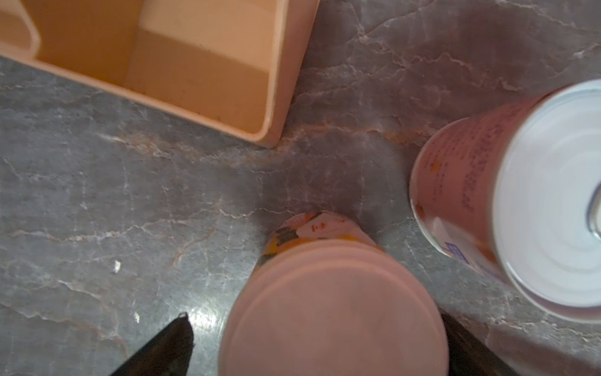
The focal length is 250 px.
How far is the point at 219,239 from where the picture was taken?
14.1 cm

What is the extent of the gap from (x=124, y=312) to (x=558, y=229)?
0.20 meters

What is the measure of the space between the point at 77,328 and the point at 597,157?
247 mm

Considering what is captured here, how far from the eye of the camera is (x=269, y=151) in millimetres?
138

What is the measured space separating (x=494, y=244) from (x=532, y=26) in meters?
0.13

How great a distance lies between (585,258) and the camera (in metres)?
0.08

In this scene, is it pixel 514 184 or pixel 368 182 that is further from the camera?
pixel 368 182

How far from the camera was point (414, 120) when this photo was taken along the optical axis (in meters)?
0.14

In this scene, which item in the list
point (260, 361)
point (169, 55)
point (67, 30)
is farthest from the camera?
point (169, 55)

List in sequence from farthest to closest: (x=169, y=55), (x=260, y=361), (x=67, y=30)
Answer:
(x=169, y=55)
(x=67, y=30)
(x=260, y=361)

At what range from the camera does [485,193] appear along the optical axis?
3.16 inches

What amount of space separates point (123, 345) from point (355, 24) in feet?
0.69

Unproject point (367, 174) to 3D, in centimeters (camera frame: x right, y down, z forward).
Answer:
(3.8, -0.7, 13.8)

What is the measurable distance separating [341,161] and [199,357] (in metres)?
0.13

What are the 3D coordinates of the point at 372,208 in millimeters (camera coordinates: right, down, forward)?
(41, 11, 139)

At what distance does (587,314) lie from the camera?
0.08 m

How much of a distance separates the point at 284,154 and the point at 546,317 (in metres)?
0.18

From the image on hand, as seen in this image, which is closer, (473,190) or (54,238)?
(473,190)

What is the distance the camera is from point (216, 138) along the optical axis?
0.14 meters

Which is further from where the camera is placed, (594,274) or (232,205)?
(232,205)

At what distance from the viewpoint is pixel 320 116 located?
0.447ft

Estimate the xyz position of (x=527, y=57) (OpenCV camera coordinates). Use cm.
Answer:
(12.7, -6.8, 13.3)

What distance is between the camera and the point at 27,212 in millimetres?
141
